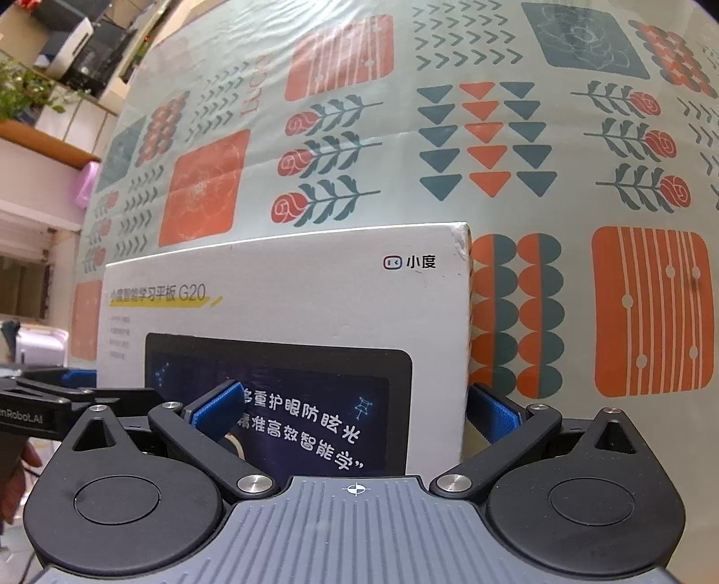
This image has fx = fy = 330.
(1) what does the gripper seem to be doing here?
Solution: grasping or lining up on a white box
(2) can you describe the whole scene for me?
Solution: a dark gripper with blue pads has its jaws on either side of a white box with chinese text and a picture of a tablet on it. behind the box is a pale surface covered in orange and teal patterns, like flowers, triangles and stripes. off to the left there's part of another gripper, some fingers, and a cluttered room with green leaves near the top.
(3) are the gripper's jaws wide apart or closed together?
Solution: wide apart
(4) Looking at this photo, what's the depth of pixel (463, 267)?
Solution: That's 0.106 m.
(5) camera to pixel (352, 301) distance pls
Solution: 0.117 m, roughly.
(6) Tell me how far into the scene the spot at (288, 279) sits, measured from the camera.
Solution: That's 0.128 m.
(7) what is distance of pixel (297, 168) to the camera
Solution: Roughly 0.235 m from the viewpoint.
